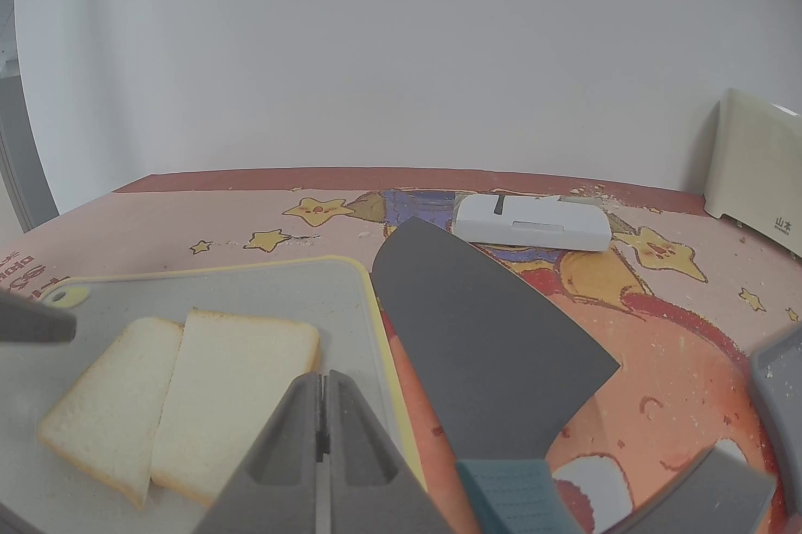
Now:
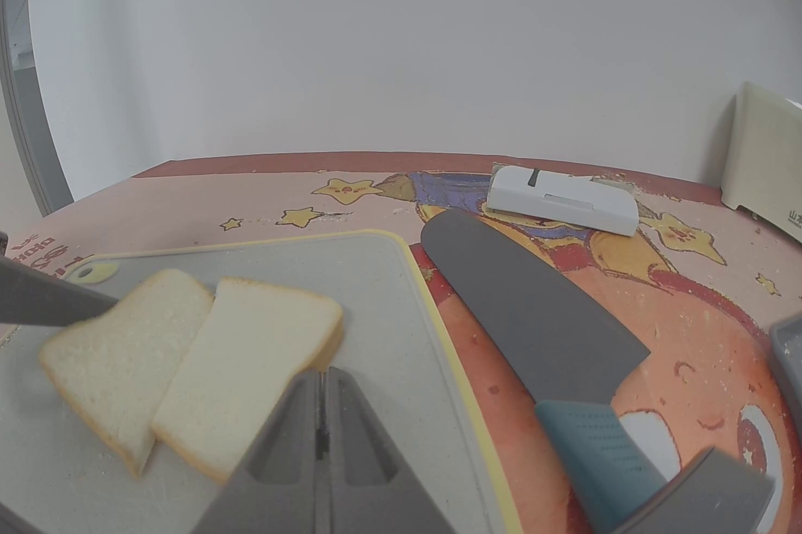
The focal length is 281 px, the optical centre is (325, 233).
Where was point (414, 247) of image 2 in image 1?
[370, 276]
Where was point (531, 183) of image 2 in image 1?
[497, 211]
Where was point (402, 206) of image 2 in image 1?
[369, 229]
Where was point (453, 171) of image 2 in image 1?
[427, 188]
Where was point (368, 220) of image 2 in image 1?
[333, 244]
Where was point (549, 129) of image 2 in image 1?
[526, 143]
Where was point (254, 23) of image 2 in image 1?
[232, 37]
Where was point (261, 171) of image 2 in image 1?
[237, 189]
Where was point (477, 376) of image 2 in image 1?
[421, 416]
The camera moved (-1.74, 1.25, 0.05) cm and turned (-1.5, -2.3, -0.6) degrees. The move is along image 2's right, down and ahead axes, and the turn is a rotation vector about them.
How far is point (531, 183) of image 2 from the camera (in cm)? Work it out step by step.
In image 1: (497, 211)
Lens distortion: too large to triangulate
Depth by eye ≈ 16.9 cm
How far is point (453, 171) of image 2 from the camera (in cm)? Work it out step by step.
In image 1: (427, 188)
Lens distortion: too large to triangulate
Depth by eye ≈ 29.1 cm
